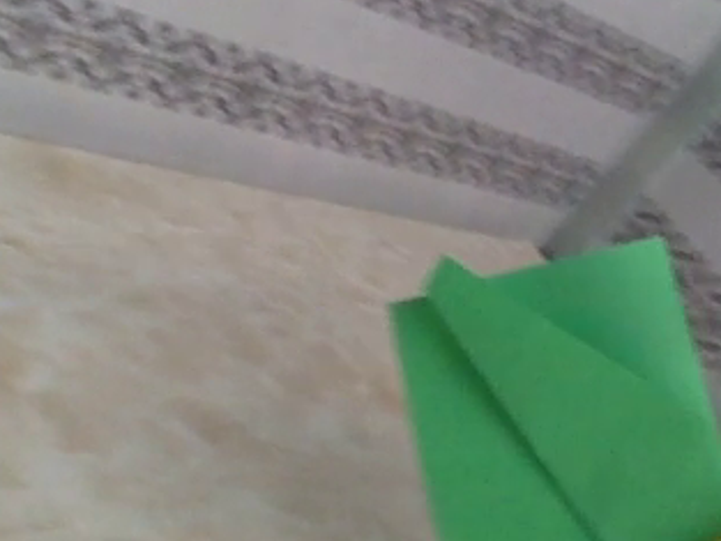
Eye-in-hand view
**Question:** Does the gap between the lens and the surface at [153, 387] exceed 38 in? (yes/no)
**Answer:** No.

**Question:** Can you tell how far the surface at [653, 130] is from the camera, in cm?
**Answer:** 96.6

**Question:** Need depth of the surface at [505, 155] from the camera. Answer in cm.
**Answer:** 91.1

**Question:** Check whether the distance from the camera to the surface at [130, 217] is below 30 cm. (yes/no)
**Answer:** No.

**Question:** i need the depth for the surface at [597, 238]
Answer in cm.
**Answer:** 102.0

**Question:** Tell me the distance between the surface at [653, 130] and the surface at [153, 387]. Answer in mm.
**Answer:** 651

